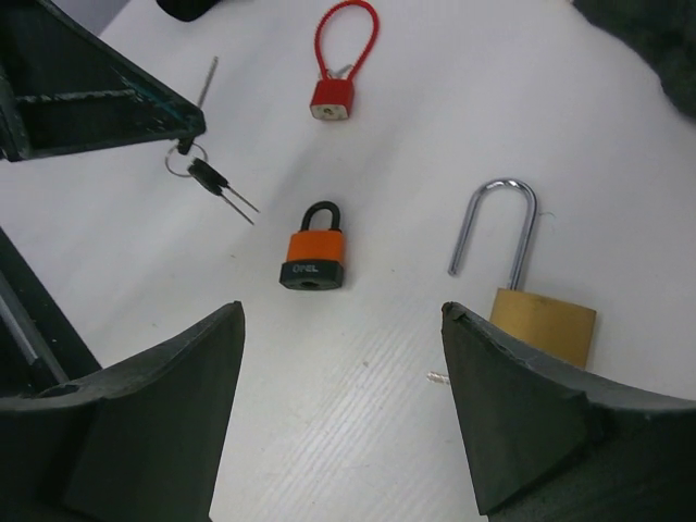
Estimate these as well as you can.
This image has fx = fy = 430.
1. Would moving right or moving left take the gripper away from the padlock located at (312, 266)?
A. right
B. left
A
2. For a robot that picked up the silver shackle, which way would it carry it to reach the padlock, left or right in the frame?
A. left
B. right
A
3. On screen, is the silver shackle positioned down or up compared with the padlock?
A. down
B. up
B
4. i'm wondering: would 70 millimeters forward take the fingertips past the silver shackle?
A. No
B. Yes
A
